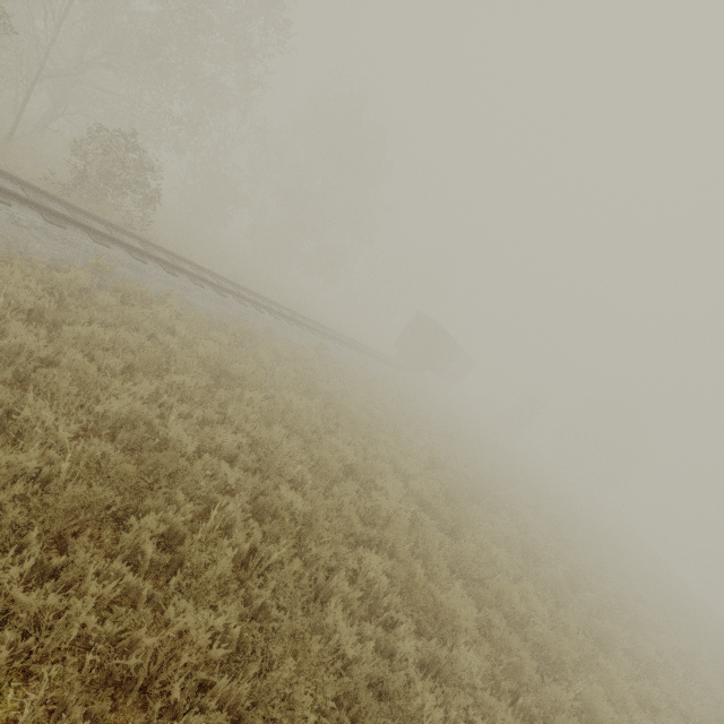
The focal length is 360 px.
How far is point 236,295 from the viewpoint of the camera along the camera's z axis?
1375 cm

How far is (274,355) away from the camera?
38.6 ft

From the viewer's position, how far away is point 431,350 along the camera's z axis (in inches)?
1201

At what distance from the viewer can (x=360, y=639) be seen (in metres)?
4.62

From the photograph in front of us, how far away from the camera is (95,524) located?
12.3ft

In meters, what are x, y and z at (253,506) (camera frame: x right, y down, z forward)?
(-1.62, 2.16, 5.43)

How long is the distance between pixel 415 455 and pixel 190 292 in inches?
337

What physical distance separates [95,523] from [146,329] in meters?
4.98

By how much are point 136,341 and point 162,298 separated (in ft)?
11.5

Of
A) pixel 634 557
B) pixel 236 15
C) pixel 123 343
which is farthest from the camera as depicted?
pixel 634 557

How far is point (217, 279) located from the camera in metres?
14.3

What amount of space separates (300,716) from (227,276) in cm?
1774

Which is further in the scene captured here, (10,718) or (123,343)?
(123,343)

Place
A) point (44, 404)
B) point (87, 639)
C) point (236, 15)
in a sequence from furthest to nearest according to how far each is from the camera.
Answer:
1. point (236, 15)
2. point (44, 404)
3. point (87, 639)

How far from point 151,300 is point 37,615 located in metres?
7.87

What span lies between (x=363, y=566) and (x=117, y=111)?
27.3 m

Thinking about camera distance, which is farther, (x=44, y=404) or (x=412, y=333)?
(x=412, y=333)

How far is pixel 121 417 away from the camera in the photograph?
511 cm

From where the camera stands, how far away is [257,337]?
493 inches

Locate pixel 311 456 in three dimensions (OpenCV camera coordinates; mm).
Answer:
(-1090, 2045, 7836)

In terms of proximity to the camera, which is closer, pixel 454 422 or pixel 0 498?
pixel 0 498

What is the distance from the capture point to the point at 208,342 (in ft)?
28.1
